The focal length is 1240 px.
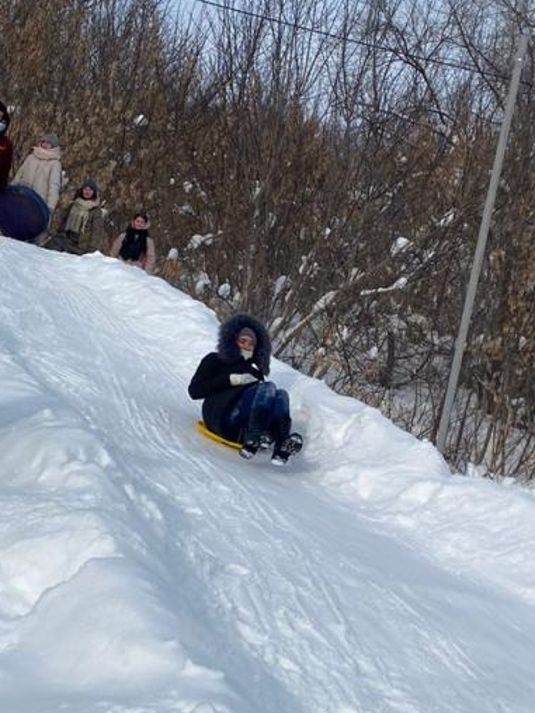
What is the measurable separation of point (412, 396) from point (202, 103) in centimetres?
565

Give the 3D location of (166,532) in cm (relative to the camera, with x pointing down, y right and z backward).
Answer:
(79, -45, -559)

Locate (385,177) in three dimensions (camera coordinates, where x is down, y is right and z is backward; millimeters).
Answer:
(-2604, 1720, -17999)

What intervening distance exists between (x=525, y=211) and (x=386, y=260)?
2623mm

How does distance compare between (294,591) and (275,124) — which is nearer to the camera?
(294,591)

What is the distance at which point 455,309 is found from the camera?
17.2 metres

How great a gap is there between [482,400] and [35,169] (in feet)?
20.8

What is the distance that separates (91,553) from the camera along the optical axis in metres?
4.58

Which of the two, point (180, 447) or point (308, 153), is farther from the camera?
point (308, 153)

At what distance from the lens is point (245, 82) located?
60.0ft

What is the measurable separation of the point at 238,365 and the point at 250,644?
166 inches

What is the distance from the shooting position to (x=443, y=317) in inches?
687

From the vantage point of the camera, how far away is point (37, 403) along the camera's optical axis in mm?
6930

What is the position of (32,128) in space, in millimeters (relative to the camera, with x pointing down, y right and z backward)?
(-3175, -3237, -17714)

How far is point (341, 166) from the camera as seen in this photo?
17842mm

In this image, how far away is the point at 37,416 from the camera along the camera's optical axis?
635 centimetres

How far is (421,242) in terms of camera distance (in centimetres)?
1790

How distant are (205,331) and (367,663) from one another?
23.8 ft

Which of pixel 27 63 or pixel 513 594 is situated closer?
pixel 513 594

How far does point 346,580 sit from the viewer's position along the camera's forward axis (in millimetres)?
6145

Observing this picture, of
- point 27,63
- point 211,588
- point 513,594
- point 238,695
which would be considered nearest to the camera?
point 238,695

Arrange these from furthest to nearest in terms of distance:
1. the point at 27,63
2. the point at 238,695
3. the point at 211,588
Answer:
the point at 27,63, the point at 211,588, the point at 238,695

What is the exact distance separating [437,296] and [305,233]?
210 centimetres
